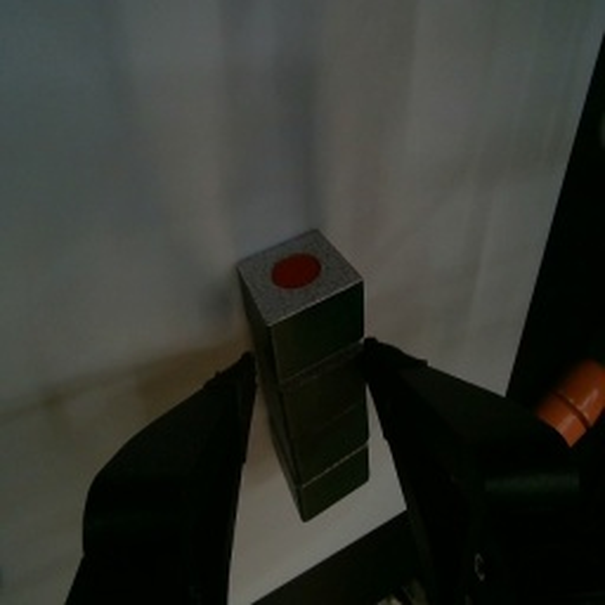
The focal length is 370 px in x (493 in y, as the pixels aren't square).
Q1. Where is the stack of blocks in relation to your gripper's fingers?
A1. The stack of blocks is between your gripper's two fingers.

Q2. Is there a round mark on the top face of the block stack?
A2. Yes, there is a round mark on the top face.

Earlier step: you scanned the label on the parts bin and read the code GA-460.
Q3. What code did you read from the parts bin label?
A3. GA-460

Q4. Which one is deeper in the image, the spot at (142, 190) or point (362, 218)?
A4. Point (362, 218), by depth.

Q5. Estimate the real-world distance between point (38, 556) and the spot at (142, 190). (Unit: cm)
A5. Approximately 11.5 centimetres.

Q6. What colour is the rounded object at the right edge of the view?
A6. Orange

